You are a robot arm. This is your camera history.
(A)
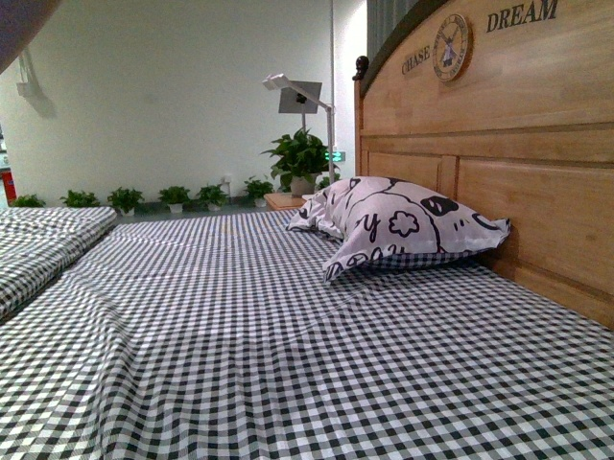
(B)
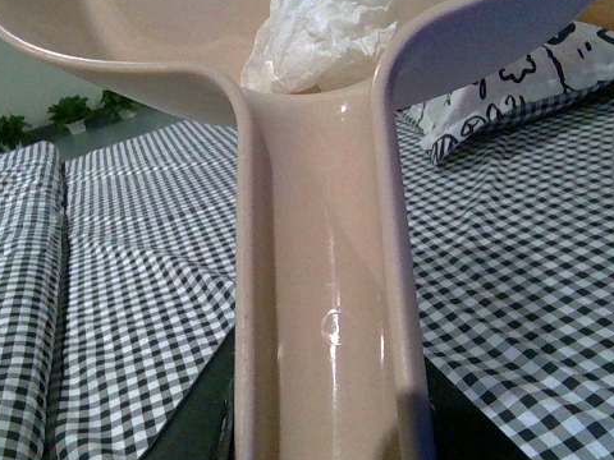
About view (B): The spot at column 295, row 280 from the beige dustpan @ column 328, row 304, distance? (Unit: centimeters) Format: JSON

{"result_cm": 0.7}

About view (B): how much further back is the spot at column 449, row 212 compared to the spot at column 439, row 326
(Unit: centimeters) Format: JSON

{"result_cm": 19.9}

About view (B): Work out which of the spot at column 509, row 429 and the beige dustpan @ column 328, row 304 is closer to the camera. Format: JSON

{"result": "beige dustpan @ column 328, row 304"}

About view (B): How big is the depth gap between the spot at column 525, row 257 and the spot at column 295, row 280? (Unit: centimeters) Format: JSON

{"result_cm": 50.3}

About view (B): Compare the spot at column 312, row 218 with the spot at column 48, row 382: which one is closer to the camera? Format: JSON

{"result": "spot at column 312, row 218"}

